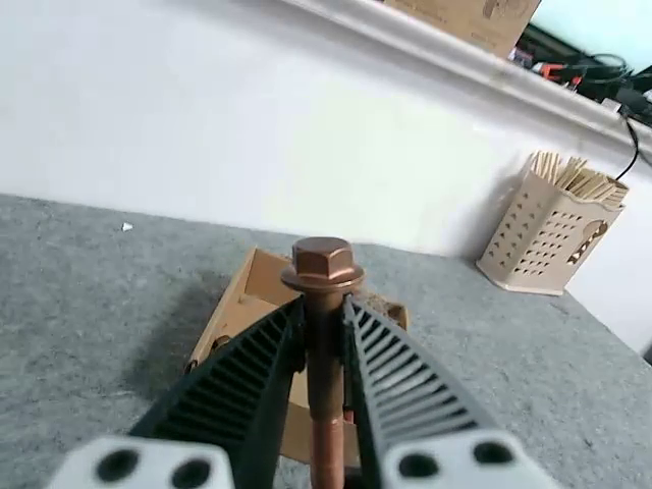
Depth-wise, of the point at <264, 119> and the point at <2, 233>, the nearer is the point at <2, 233>.
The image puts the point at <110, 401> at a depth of 0.29 metres.
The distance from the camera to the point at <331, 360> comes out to 0.13 metres.
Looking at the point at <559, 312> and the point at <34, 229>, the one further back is the point at <559, 312>.
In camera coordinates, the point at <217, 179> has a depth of 0.50 metres.
